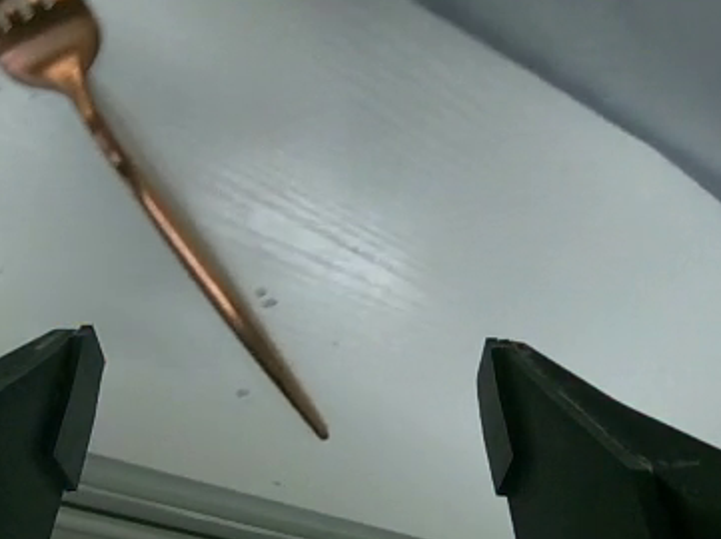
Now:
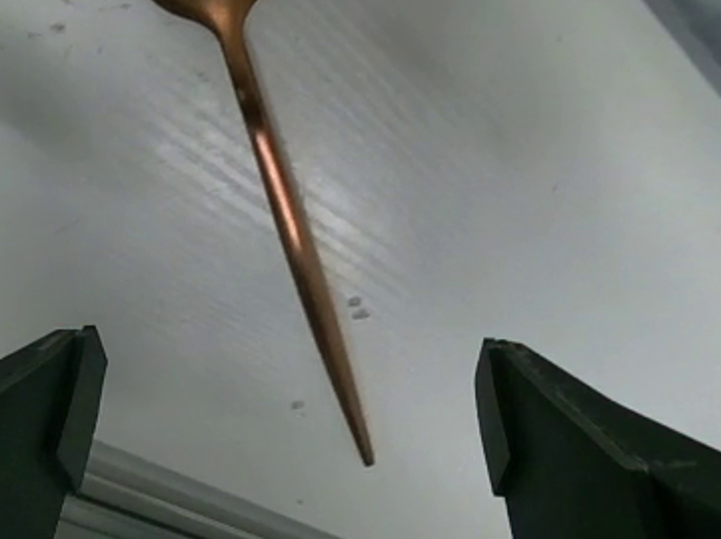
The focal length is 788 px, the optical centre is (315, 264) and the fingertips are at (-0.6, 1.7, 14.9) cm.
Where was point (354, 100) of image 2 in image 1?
[198, 125]
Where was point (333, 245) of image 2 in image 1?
[222, 246]
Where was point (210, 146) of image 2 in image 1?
[92, 185]
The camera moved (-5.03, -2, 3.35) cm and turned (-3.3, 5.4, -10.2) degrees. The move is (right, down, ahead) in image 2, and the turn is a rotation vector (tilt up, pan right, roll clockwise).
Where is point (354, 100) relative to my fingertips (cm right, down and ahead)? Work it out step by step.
Same point in image 1: (198, 125)
Lens distortion: small
With the camera's turn undone = (198, 125) rotated by (3.3, -5.4, 10.2) degrees = (151, 49)
Parallax in x = 151 − 354 = -203 px
Pixels from centre = 151 − 315 = -164 px
Depth = (focal length × move right − pixels from centre × move ahead) ÷ parallax = (788 × (-5.03) − (-164) × 3.35) ÷ (-203) = (-3963.64 − (-549.4)) ÷ (-203) = -3414.24 ÷ (-203) = 16.8 cm
Right of the camera = (x − centre x) × depth ÷ focal length = (354 − 315) × 16.8 ÷ 788 = 0.8 cm
Down from the camera = (y − centre y) × depth ÷ focal length = (100 − 264) × 16.8 ÷ 788 = -3.5 cm
From the fingertips = (right, down, depth) − fingertips = (0.8, -3.5, 16.8) − (-0.6, 1.7, 14.9) = (1.4, -5.2, 1.9) cm
Is that point where the fingertips would close? no
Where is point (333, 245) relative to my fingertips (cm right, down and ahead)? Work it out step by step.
Same point in image 1: (222, 246)
Lens distortion: small
With the camera's turn undone = (222, 246) rotated by (3.3, -5.4, 10.2) degrees = (154, 177)
Parallax in x = 154 − 333 = -179 px
Pixels from centre = 154 − 315 = -161 px
Depth = (focal length × move right − pixels from centre × move ahead) ÷ parallax = (788 × (-5.03) − (-161) × 3.35) ÷ (-179) = (-3963.64 − (-539.35)) ÷ (-179) = -3424.29 ÷ (-179) = 19.1 cm
Right of the camera = (x − centre x) × depth ÷ focal length = (333 − 315) × 19.1 ÷ 788 = 0.4 cm
Down from the camera = (y − centre y) × depth ÷ focal length = (245 − 264) × 19.1 ÷ 788 = -0.5 cm
From the fingertips = (right, down, depth) − fingertips = (0.4, -0.5, 19.1) − (-0.6, 1.7, 14.9) = (1.0, -2.2, 4.2) cm
Is that point where the fingertips would close? no
